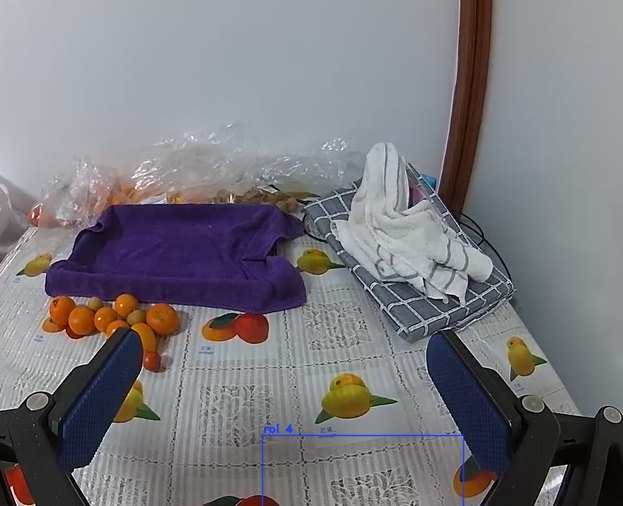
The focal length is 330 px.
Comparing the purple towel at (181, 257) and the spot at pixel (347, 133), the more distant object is the spot at pixel (347, 133).
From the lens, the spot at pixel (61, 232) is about 529mm away.
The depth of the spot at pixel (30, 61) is 445mm.
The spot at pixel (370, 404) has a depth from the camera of 324mm.
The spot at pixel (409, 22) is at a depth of 535mm.
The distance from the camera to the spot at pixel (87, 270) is 433mm.
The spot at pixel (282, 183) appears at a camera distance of 578mm.
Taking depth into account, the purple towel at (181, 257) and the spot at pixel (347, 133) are 413mm apart.
